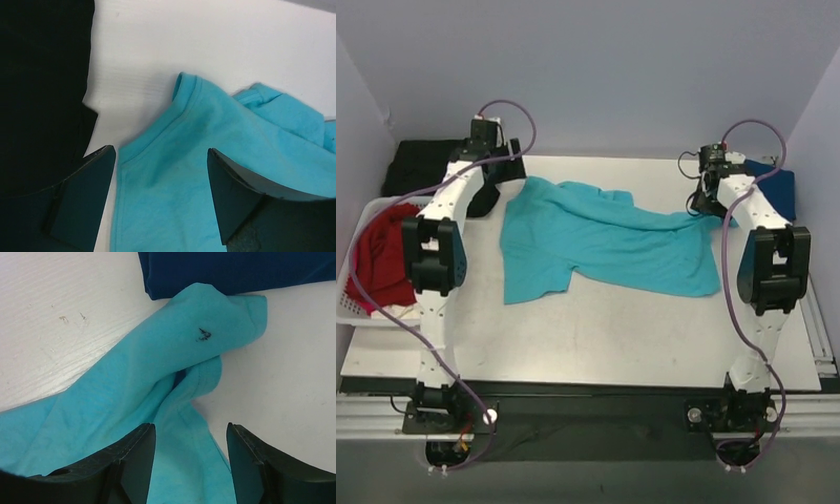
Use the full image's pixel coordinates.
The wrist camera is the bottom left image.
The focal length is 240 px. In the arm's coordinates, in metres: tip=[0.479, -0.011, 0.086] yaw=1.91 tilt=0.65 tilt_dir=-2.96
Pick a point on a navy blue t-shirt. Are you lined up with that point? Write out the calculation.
Navy blue t-shirt: at (253, 270)
Where the gripper would land, going straight down: (180, 402)
Error right in the picture ~ 0.058 m
Error up in the picture ~ 0.107 m
Picture right, in the arm's axes = (cos(yaw), sin(yaw)) = (cos(1.91), sin(1.91)) = (-0.333, 0.943)
Picture up, in the arm's axes = (-sin(yaw), cos(yaw)) = (-0.943, -0.333)
Move = error right * picture right + error up * picture up = 0.058 * (-0.333, 0.943) + 0.107 * (-0.943, -0.333) = (-0.120, 0.019) m
New position = tip + move = (0.479, -0.011) + (-0.120, 0.019) = (0.359, 0.008) m
Length of the move = sqrt((-0.120)**2 + 0.019**2) = 0.121 m
Lined up (within 0.02 m)? 0.121 >= 0.02, so no
